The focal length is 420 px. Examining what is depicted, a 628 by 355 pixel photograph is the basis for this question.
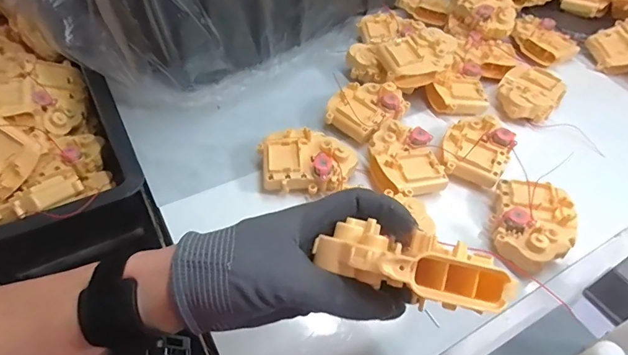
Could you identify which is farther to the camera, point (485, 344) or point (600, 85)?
point (600, 85)

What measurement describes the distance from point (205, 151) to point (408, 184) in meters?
0.227

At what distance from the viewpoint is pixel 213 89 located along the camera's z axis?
0.520m

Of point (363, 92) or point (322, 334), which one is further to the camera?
point (363, 92)

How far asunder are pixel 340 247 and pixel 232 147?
0.291 m

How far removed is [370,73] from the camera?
1.768 feet

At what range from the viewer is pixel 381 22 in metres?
0.619

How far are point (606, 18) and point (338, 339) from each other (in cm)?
67.9

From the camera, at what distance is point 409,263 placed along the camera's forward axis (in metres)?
0.205

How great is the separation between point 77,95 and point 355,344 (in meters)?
0.443

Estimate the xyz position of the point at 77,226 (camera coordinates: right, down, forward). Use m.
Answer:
(-0.216, 0.045, 0.378)

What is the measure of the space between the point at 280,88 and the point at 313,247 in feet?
1.150

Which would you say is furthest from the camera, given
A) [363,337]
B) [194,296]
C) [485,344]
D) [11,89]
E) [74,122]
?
[74,122]

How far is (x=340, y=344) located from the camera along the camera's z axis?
333 mm

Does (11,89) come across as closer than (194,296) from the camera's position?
No

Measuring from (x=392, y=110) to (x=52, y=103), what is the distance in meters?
0.394

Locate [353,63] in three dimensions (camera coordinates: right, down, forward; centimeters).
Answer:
(5.2, -14.7, 54.8)

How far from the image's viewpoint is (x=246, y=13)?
488mm

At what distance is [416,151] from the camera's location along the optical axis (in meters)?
0.445

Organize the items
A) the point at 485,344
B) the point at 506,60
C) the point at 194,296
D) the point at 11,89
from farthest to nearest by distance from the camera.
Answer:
1. the point at 506,60
2. the point at 11,89
3. the point at 485,344
4. the point at 194,296

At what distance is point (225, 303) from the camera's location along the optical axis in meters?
0.219

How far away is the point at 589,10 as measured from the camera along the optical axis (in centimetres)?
66.8

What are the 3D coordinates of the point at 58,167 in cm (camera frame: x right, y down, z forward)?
(-27.7, -1.1, 45.0)
